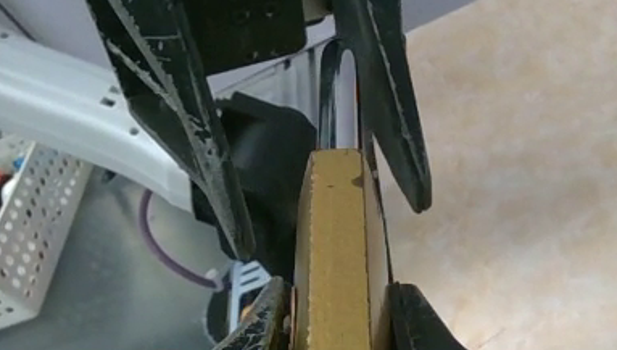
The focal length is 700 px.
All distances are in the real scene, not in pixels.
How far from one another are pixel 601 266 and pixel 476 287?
81 millimetres

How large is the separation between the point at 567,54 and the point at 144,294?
0.41 m

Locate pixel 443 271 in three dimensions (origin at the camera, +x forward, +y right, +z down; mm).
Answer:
(474, 94, 67)

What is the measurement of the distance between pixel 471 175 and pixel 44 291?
0.43m

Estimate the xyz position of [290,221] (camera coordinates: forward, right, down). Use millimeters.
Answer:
(444, -10, 30)

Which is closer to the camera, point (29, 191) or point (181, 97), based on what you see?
point (181, 97)

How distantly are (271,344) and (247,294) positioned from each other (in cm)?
45.6

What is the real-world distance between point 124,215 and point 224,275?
18.6 centimetres

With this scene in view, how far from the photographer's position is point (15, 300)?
65.8 cm

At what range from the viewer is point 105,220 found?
0.74 metres

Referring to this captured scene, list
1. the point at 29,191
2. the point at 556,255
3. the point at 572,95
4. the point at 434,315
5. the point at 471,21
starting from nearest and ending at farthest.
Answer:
1. the point at 434,315
2. the point at 556,255
3. the point at 572,95
4. the point at 471,21
5. the point at 29,191

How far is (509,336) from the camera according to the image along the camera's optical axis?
414 mm

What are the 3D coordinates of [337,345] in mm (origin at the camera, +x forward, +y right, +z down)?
(91, 4, 22)

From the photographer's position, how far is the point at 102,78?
0.44 m

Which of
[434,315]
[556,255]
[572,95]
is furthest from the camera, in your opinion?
[572,95]

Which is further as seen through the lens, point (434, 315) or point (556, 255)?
point (556, 255)

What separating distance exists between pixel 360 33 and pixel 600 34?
1.416 feet

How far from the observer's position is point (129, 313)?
0.61m

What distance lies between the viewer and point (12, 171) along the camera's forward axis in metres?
0.87

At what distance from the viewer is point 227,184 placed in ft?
0.59

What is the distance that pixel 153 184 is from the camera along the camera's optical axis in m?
0.43

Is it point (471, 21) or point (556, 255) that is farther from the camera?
point (471, 21)

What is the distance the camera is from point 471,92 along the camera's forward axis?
0.58 metres
